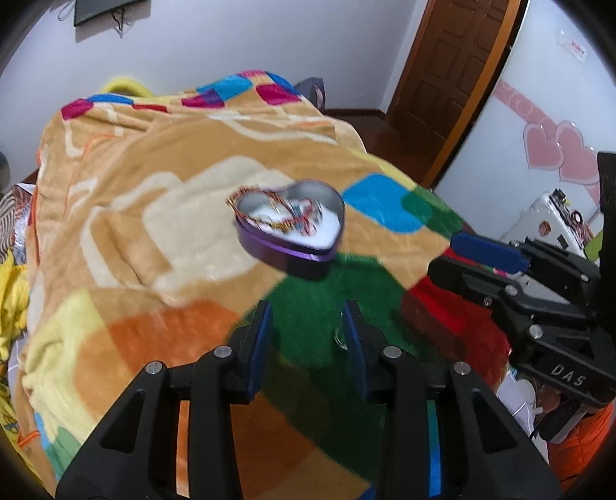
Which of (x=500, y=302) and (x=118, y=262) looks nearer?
(x=500, y=302)

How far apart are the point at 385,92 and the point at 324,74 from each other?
0.739m

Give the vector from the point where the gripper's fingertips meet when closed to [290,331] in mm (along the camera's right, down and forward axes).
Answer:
(-13, 26, 36)

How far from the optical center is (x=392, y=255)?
218 mm

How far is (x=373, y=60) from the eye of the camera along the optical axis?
138.5cm

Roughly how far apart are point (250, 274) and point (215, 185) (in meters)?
0.123

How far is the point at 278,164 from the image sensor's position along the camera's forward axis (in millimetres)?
291

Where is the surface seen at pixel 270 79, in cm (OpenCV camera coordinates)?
(-11.5, -50.9, 57.5)

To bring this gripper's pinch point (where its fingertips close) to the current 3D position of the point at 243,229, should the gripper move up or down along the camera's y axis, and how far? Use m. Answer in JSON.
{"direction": "up", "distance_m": 0.050}

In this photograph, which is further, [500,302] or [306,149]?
[306,149]

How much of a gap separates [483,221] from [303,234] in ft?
3.834

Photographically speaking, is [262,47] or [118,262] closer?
[118,262]

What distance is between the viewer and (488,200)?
88.8cm

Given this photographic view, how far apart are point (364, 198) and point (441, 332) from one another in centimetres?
17.5

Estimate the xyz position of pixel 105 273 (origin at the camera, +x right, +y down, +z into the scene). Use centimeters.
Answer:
(-17.9, 2.2, 15.1)

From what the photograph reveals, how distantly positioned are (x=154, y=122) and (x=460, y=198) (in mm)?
1295

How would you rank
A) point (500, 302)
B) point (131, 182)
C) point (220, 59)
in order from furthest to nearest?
point (220, 59) > point (131, 182) > point (500, 302)

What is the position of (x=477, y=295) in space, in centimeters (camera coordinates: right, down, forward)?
(8.2, 2.3, 9.1)

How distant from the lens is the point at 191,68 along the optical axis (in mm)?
879

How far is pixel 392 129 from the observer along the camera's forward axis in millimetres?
1846

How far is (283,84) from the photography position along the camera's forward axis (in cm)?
59.3

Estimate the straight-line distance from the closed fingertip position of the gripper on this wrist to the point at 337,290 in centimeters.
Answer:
6.7

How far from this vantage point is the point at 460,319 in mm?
189

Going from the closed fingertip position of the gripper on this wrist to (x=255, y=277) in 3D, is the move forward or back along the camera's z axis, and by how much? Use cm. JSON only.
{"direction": "forward", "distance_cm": 5.9}

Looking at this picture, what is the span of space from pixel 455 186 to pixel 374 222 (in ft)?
3.587

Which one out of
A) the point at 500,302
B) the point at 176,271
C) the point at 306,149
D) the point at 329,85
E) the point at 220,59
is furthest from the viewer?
the point at 329,85

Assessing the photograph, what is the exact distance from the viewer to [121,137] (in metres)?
0.331
